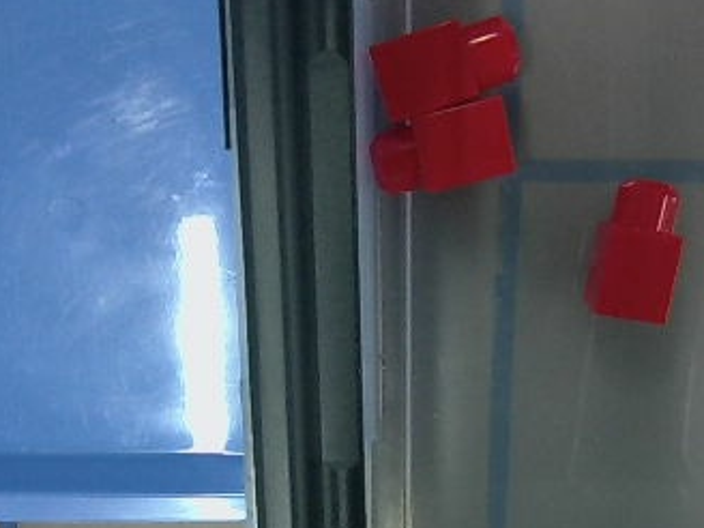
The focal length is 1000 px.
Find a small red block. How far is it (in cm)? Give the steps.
Location: (453, 147)
Opposite edges: (376, 167), (509, 132)
Size in the image = √((509 − 376)² + (167 − 132)²) = 138 px
Real size ≈ 5.5 cm
Distance = focal length × real size ÷ size in the image = 1000 × 5.5 ÷ 138 = 39.9 cm
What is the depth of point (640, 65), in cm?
42.8
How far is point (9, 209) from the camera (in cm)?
45.5
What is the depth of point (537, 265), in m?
0.450
